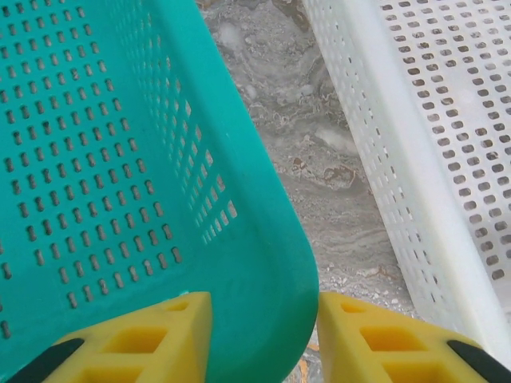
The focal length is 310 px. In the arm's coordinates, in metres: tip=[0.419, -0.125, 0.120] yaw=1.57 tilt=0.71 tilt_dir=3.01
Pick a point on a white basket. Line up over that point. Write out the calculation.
White basket: at (419, 68)
Going straight down, the gripper lands at: (263, 309)
Error right in the picture: about 0.127 m
Error up in the picture: about 0.159 m
Picture right, in the arm's axes = (cos(yaw), sin(yaw)) = (cos(1.57), sin(1.57)) = (0.001, 1.000)
Picture up, in the arm's axes = (-sin(yaw), cos(yaw)) = (-1.000, 0.001)
Move = error right * picture right + error up * picture up = 0.127 * (0.001, 1.000) + 0.159 * (-1.000, 0.001) = (-0.159, 0.127) m
Goal = tip + move = (0.419, -0.125) + (-0.159, 0.127) = (0.260, 0.002) m
Length of the move = sqrt((-0.159)^2 + 0.127^2) = 0.203 m
Lined up before moving (within 0.02 m)? 0.203 >= 0.02, so no
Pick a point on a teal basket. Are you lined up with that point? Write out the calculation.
Teal basket: at (144, 199)
Going straight down, the gripper lands at: (263, 309)
Error right in the picture: about -0.063 m
Error up in the picture: about 0.055 m
Picture right, in the arm's axes = (cos(yaw), sin(yaw)) = (cos(1.57), sin(1.57)) = (0.001, 1.000)
Picture up, in the arm's axes = (-sin(yaw), cos(yaw)) = (-1.000, 0.001)
Move = error right * picture right + error up * picture up = -0.063 * (0.001, 1.000) + 0.055 * (-1.000, 0.001) = (-0.055, -0.063) m
Goal = tip + move = (0.419, -0.125) + (-0.055, -0.063) = (0.364, -0.188) m
Length of the move = sqrt((-0.055)^2 + (-0.063)^2) = 0.084 m
Lined up (within 0.02 m)? 0.084 >= 0.02, so no
